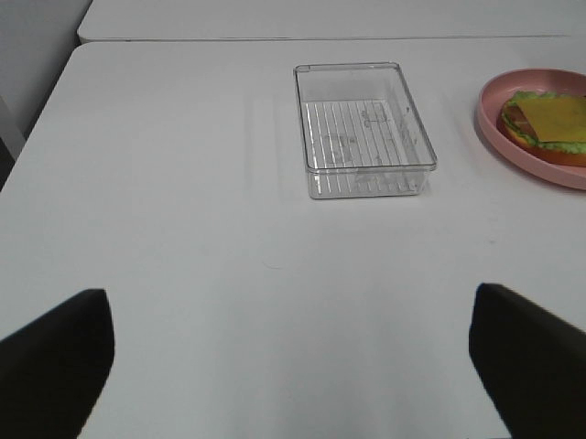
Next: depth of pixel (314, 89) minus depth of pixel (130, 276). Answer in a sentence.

How much farther pixel (314, 89) is than pixel (130, 276) from the camera: 17.6 cm.

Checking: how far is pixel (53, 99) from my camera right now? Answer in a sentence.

The z-distance from the camera to pixel (53, 99) is 58.8 cm.

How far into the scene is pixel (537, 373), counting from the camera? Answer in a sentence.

From where the picture was taken, pixel (537, 373) is about 9.4 cm away.

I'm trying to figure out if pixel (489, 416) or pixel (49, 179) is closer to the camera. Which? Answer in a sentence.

Weighing pixel (489, 416) against pixel (49, 179) for camera distance, the nearer is pixel (489, 416).

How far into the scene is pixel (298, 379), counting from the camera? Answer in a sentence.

The camera's distance to pixel (298, 379) comes out to 35.2 cm.

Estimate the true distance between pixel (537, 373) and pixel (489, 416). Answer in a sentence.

The vector from pixel (537, 373) to pixel (489, 416) has a length of 28.7 cm.

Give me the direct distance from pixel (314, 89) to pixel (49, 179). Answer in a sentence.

The distance from pixel (314, 89) to pixel (49, 179) is 33.0 cm.

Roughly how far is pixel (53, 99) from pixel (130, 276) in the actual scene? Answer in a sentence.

Measured in 3D, the distance from pixel (53, 99) to pixel (130, 276) is 31.0 cm.

